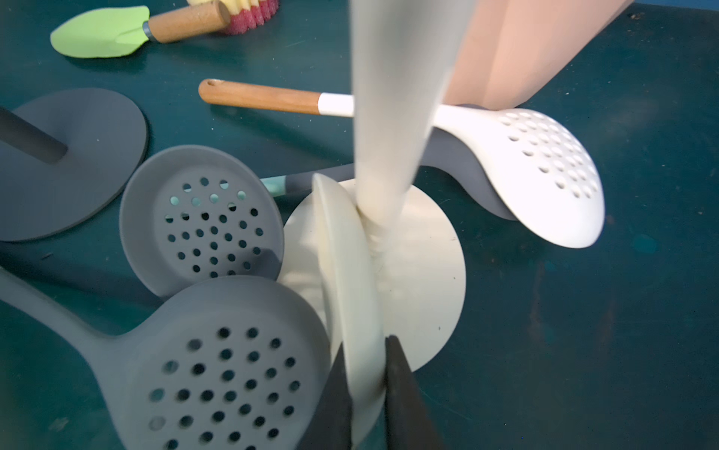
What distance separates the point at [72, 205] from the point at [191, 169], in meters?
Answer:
Roughly 0.126 meters in a straight line.
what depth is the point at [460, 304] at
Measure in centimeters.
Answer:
18.0 centimeters, roughly.
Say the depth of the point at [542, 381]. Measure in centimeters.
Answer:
Depth: 16.6 centimeters.
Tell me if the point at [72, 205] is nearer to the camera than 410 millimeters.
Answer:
yes
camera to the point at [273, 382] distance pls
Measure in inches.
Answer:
Depth: 4.9 inches.
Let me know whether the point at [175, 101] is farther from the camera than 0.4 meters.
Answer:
no
